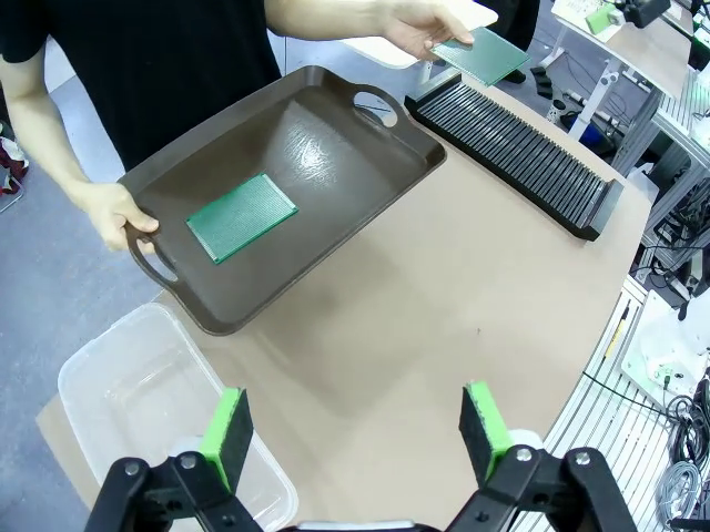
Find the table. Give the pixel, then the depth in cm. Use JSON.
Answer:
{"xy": [444, 288], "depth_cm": 62.4}

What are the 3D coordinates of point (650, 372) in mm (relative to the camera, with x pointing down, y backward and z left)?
(219, -683, -643)

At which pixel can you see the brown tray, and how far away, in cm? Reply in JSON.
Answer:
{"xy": [334, 145], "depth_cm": 56.9}

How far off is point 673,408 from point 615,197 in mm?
483

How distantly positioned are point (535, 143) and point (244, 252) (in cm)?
64.7

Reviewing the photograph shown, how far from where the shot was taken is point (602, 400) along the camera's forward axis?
2.210ft

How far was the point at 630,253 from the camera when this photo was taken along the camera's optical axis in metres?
0.680

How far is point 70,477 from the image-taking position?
1.443 feet

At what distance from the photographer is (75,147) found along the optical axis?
72.07 inches

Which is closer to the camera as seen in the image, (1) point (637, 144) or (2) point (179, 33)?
(2) point (179, 33)

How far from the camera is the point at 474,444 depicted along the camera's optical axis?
0.393 ft

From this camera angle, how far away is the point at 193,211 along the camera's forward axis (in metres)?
0.511

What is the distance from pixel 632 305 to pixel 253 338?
32.58 inches

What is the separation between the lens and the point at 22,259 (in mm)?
1503

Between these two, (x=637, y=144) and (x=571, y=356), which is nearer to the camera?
(x=571, y=356)

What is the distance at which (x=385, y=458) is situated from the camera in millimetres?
503

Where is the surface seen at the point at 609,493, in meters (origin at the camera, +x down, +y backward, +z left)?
(0.055, -0.074, -0.063)

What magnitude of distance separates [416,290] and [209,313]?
12.50 inches

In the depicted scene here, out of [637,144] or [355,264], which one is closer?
[355,264]
